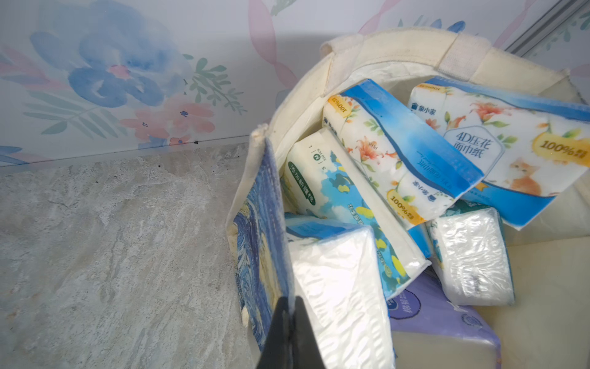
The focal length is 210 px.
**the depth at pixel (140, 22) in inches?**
9.4

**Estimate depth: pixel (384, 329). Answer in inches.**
4.8

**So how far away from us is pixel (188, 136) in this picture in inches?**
16.1

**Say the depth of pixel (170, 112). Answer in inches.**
13.8

